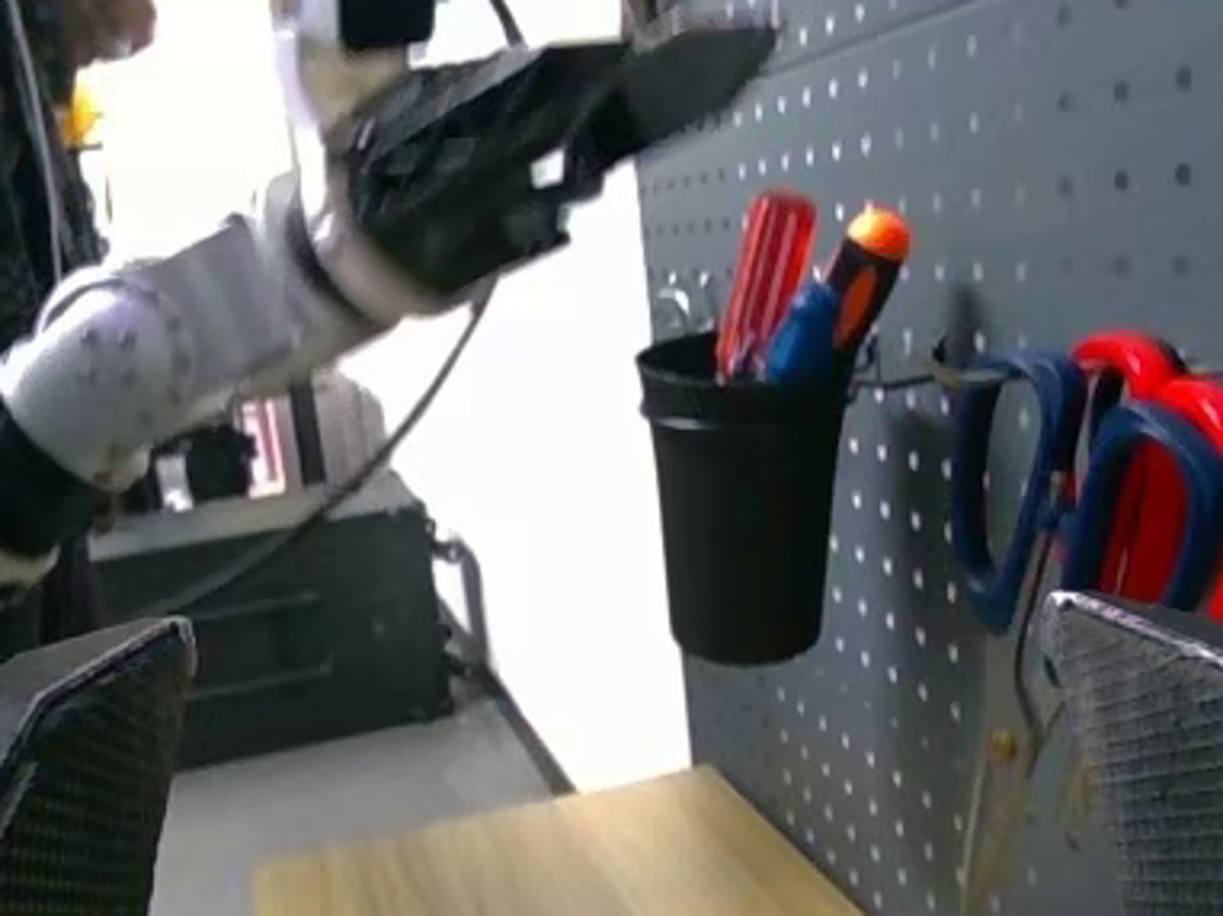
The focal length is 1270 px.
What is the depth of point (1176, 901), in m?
0.09
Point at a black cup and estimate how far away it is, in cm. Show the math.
Position in the image: (757, 571)
Endpoints: (661, 499), (830, 499)
Apparent size = 830 - 661 = 169 px
True size: about 6.4 cm
Depth = focal length * true size / apparent size = 1270 * 6.4 / 169 = 48.1 cm
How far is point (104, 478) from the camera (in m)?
0.42
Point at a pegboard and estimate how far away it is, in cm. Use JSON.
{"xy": [1125, 43], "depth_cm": 33.3}
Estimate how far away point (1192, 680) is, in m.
0.08
